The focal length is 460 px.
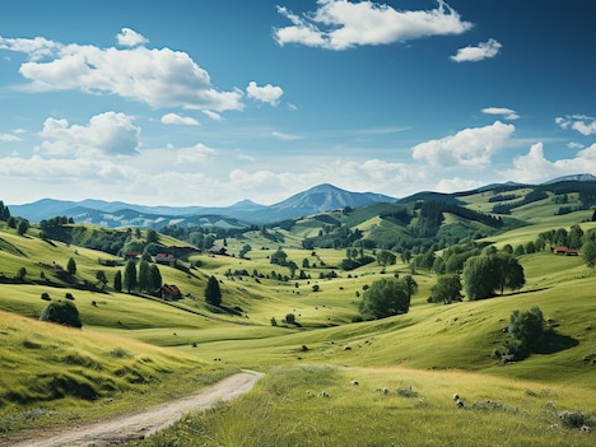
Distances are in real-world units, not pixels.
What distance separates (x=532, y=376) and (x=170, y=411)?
132ft

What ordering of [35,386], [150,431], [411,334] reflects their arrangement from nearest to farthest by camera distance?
[150,431]
[35,386]
[411,334]

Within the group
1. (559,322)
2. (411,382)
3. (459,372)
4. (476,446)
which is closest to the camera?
(476,446)

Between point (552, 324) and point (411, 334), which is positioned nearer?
point (552, 324)

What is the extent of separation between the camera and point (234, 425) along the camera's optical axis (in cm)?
1100

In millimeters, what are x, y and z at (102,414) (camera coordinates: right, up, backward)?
(-11191, -10931, -25737)

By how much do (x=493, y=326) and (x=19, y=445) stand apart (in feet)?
201

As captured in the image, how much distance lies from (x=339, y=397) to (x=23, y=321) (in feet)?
96.9

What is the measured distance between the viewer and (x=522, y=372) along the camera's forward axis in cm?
5108

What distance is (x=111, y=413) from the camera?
26.2m

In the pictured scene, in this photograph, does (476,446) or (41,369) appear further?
(41,369)

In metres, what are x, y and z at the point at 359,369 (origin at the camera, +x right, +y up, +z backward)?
(6.81, -16.25, -50.80)

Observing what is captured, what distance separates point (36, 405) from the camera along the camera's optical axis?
25.5m

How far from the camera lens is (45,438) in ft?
66.2

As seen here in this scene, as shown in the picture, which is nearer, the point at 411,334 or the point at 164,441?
the point at 164,441

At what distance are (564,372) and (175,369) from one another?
134 ft

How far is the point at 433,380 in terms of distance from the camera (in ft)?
131

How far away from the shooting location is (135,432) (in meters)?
21.6

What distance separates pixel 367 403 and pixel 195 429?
11.4m

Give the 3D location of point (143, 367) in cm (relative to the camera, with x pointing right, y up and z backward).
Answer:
(-1361, -1265, -3965)

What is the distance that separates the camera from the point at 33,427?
21977 mm

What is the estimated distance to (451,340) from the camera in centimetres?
6628

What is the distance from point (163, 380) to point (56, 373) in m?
10.8
